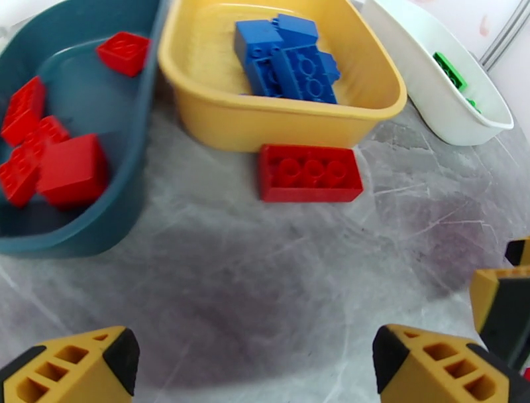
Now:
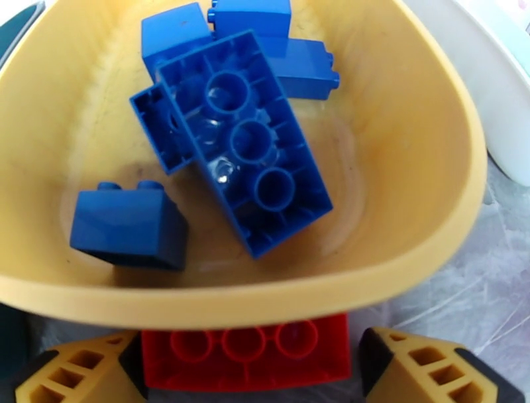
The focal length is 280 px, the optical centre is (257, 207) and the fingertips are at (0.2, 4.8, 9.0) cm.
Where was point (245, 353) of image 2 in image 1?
[315, 175]
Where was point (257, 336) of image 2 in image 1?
[319, 168]
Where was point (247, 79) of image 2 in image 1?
[313, 64]
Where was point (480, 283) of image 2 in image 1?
[424, 186]
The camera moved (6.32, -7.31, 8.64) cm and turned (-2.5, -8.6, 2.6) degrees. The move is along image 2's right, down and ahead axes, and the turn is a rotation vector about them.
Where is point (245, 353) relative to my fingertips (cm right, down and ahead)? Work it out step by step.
Same point in image 1: (315, 175)
Lens distortion: too large to triangulate
Depth: about 7.5 cm
Right of the camera: about -0.4 cm
Down from the camera: about 4.4 cm
From the fingertips = (right, down, depth) - fingertips = (-0.4, 4.4, 7.5) - (0.2, 4.8, 9.0) = (-0.6, -0.4, -1.5) cm
If I closed now, would that point be between the fingertips? maybe
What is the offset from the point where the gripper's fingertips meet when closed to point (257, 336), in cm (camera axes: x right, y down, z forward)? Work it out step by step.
Same point in image 1: (319, 168)
Lens distortion: small
Corrected for the turn = (319, 168) rotated by (2.5, 8.6, -2.6) degrees = (363, 149)
Disparity in y = 149 - 336 = -187 px
Pixels from centre = 149 - 207 = -58 px
Depth = (focal length * move down - pixels from centre * move ahead) / disparity = (280 * (-7.31) - (-58) * 8.64) / (-187) = (-2046.8 - (-501.12)) / (-187) = -1545.68 / (-187) = 8.3 cm
Right of the camera: about 0.0 cm
Down from the camera: about 4.1 cm
From the fingertips = (right, down, depth) - fingertips = (0.0, 4.1, 8.3) - (0.2, 4.8, 9.0) = (-0.2, -0.7, -0.7) cm
If I closed now, would that point be between the fingertips? yes
